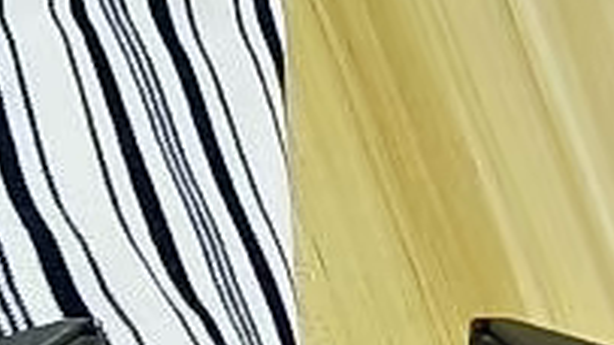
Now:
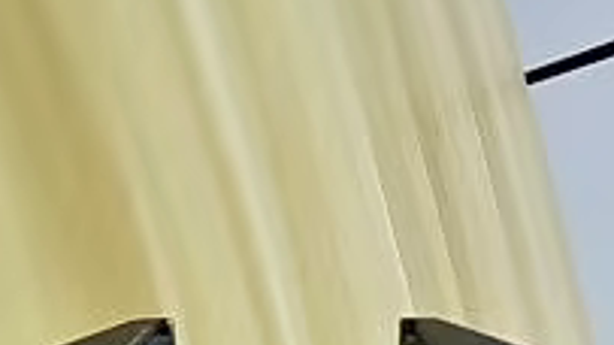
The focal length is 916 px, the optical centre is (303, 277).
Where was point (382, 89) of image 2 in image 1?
out of view
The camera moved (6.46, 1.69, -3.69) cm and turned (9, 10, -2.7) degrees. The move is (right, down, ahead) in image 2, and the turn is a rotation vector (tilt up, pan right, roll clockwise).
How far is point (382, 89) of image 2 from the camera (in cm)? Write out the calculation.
In image 1: out of view, so can't triangulate
Estimated depth ≈ 54.8 cm
